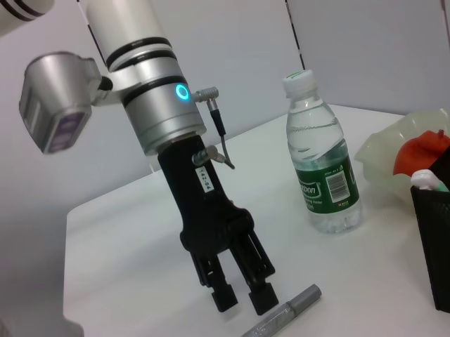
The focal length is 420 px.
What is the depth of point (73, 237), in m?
0.74
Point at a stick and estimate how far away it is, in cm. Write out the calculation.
Pixel: (284, 312)
Opposite edges: (277, 308), (289, 323)
Apparent size = sqrt((289 - 277)**2 + (323 - 308)**2) = 19 px
Real size ~ 1.6 cm
Depth = focal length * real size / apparent size = 420 * 1.6 / 19 = 35.4 cm
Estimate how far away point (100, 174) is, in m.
0.92
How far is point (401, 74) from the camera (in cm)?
71.1
